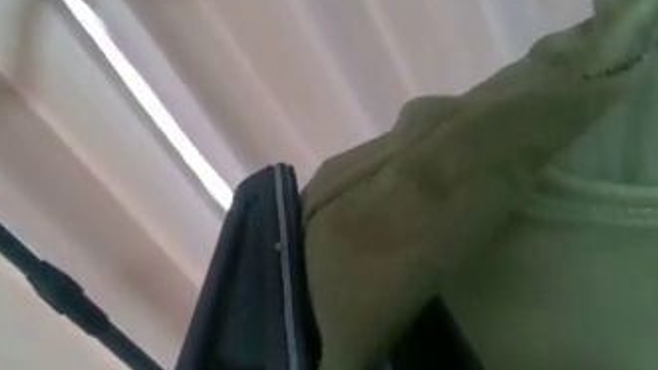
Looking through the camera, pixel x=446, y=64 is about 892 mm away.
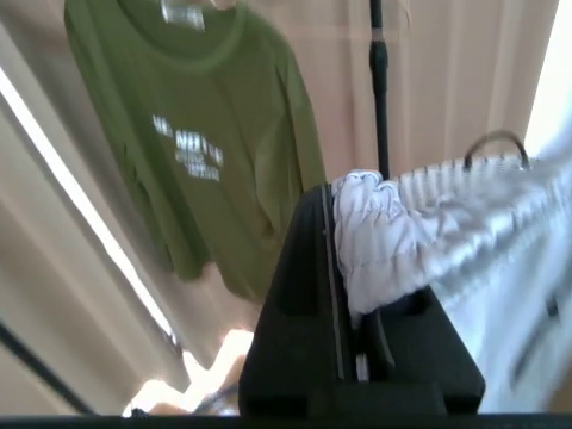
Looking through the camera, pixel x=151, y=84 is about 573 mm away.
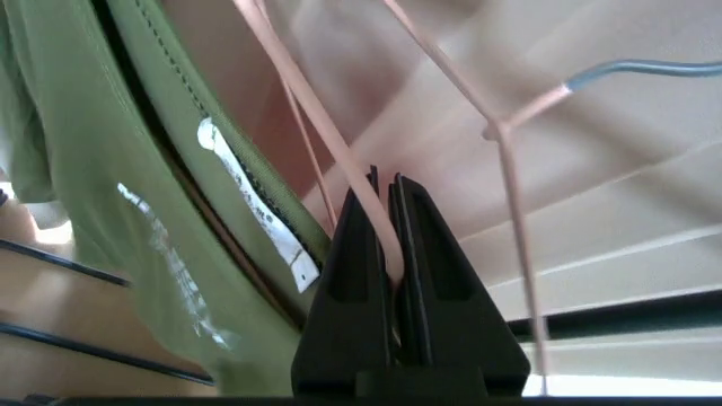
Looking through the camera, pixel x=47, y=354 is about 800 mm away.
